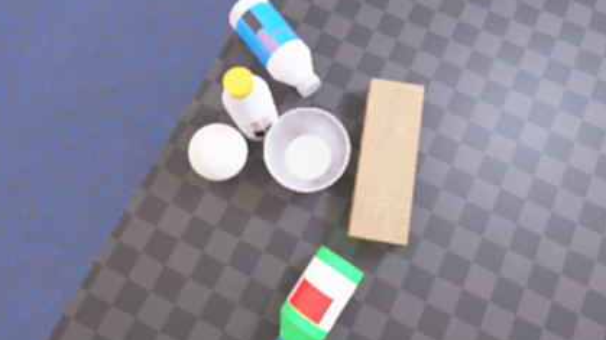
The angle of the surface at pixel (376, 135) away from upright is 90 degrees.
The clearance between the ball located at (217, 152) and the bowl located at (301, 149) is 2.7 cm.
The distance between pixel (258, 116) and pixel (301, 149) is 9.9 cm.
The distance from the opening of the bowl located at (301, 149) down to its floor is 4.8 cm.
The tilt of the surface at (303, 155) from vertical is 90 degrees.
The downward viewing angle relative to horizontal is 79 degrees.
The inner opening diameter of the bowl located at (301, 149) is 10.0 cm.
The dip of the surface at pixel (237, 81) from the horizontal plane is 0 degrees.
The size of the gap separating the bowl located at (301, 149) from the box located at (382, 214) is 1.7 cm.
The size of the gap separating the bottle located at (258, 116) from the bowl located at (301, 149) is 0.7 cm.
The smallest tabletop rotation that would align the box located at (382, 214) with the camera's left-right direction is 80 degrees.
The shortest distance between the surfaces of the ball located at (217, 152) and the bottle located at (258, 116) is 0.6 cm.
